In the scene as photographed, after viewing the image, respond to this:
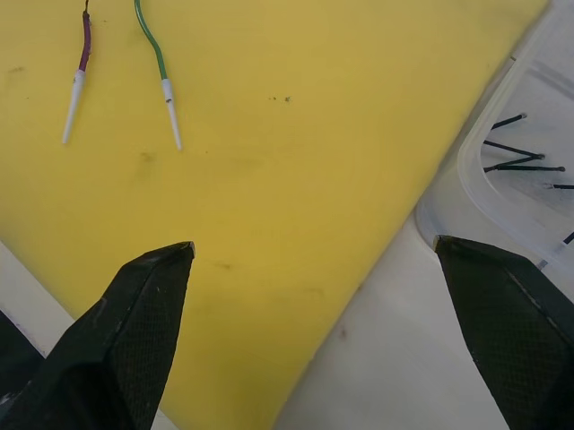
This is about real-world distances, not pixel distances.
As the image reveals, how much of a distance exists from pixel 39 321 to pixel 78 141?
0.086 m

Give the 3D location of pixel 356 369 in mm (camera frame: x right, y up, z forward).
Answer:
(31, -71, 155)

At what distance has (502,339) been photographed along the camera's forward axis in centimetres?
7.2

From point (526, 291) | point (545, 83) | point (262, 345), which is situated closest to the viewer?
point (526, 291)

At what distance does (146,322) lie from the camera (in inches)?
2.76

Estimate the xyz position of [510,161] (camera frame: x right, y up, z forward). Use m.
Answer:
(0.142, 0.032, 0.220)

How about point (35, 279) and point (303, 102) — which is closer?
point (35, 279)

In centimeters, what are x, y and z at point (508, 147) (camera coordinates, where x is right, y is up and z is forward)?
(14.3, 4.2, 22.3)

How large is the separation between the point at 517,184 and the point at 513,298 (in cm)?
17.9

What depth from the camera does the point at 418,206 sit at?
0.197m

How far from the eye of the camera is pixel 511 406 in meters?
0.070

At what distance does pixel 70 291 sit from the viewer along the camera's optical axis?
5.89 inches

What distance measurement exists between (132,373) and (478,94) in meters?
0.255

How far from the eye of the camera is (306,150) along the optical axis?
0.191 metres

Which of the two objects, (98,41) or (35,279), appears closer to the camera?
(35,279)

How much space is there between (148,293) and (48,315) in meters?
0.107

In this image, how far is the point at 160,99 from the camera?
187 mm

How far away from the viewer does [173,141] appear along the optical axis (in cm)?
17.9

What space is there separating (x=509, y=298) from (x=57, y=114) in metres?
0.206

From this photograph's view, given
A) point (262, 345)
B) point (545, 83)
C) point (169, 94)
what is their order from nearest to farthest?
point (262, 345), point (169, 94), point (545, 83)

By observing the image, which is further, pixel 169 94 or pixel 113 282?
pixel 169 94

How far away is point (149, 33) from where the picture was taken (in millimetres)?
202

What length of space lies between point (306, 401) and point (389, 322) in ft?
0.176
